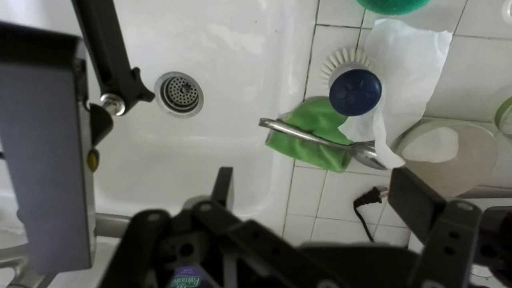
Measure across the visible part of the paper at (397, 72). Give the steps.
Actual size ~ 13.9 cm
Edge pixels: (375, 140), (413, 28)
Apparent size = sqrt((413 - 375)**2 + (140 - 28)**2) = 118 px
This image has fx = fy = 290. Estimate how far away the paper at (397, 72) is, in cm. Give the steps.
Depth = focal length * actual size / apparent size = 290 * 13.9 / 118 = 34.2 cm
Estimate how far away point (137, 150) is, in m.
0.699
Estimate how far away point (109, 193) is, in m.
0.611
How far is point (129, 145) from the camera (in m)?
0.687
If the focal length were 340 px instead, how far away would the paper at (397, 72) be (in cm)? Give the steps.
Depth = focal length * actual size / apparent size = 340 * 13.9 / 118 = 40.1 cm
